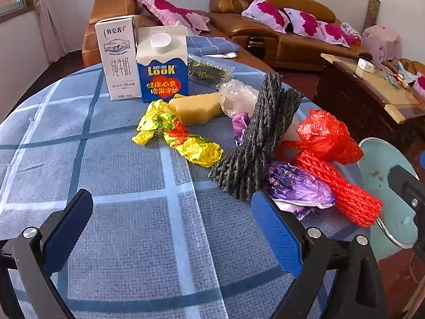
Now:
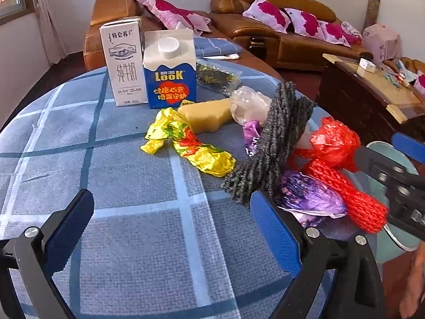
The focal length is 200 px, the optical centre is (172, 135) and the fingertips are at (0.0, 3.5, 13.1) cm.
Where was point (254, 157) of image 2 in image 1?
[240, 147]
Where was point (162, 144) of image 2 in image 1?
[152, 135]
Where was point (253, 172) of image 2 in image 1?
[239, 161]
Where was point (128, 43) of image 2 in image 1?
[122, 39]
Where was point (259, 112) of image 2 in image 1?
[248, 105]
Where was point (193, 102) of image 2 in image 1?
[184, 96]
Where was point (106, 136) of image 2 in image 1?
[100, 128]
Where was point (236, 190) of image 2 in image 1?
[222, 179]
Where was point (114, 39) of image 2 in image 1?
[108, 35]
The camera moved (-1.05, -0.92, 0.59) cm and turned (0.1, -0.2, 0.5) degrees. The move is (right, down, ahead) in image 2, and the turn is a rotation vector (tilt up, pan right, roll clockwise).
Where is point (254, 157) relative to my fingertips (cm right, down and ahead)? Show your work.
In image 1: (240, 147)
Lens distortion: too large to triangulate
Depth ≈ 16.7 cm
Right of the camera ≈ 7.3 cm
Down from the camera ≈ 1.9 cm
Offset = (right, down, depth) − fingertips = (7.3, 1.9, 16.7) − (0.0, 3.5, 13.1) = (7.3, -1.6, 3.6) cm
Is that point where the fingertips would close? no
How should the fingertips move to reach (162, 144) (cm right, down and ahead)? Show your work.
In image 1: (152, 135)
Lens distortion: small
With the camera's turn undone = (152, 135) rotated by (-0.1, 0.2, -0.5) degrees = (153, 136)
Shift in x = 153 − 162 = -9 px, too small to triangulate
Depth ≈ 22.4 cm
Right of the camera = (x − centre x) × depth ÷ focal length = (162 − 172) × 22.4 ÷ 200 = -1.1 cm
Down from the camera = (y − centre y) × depth ÷ focal length = (144 − 135) × 22.4 ÷ 200 = 1.0 cm
Offset = (right, down, depth) − fingertips = (-1.1, 1.0, 22.4) − (0.0, 3.5, 13.1) = (-1.1, -2.5, 9.3) cm
Is that point where the fingertips would close? no
